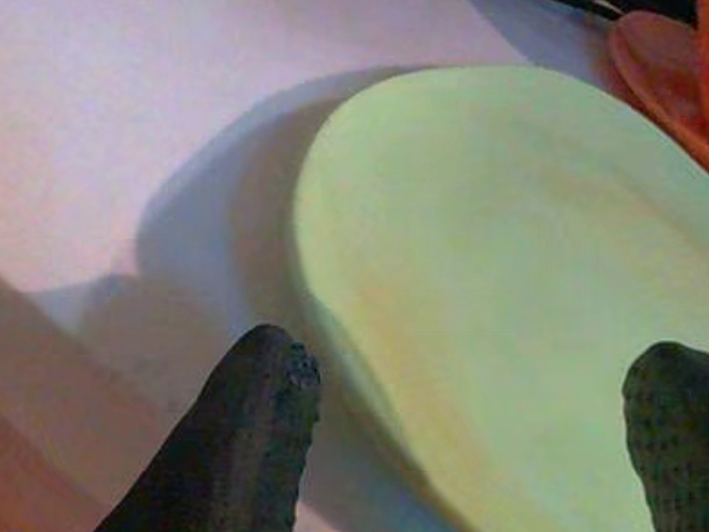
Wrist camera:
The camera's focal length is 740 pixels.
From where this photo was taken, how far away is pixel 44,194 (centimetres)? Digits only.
15.3
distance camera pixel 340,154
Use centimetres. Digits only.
18.2
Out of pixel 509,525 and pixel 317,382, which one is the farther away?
pixel 509,525
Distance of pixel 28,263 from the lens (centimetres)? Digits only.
14.0
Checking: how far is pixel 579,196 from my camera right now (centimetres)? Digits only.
24.5
